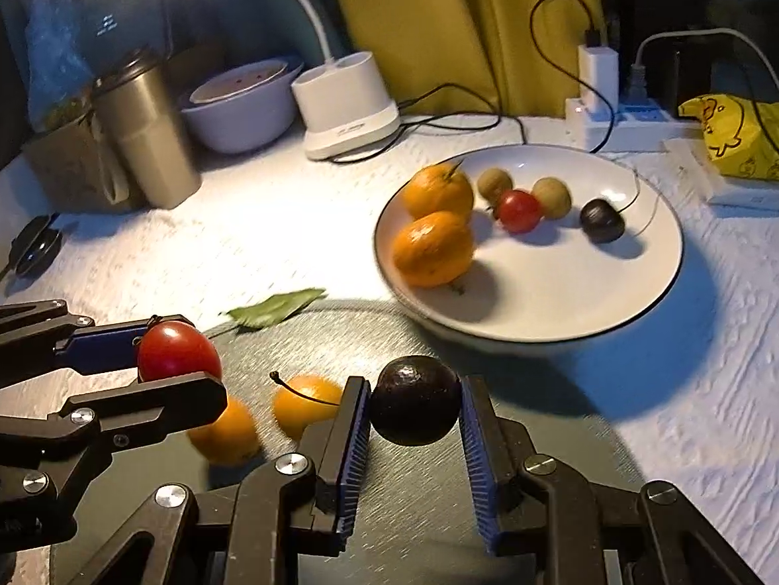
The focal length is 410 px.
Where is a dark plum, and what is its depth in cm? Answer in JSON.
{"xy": [415, 400], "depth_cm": 11.0}
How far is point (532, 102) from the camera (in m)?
0.378
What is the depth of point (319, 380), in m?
0.165
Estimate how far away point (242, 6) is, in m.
0.410
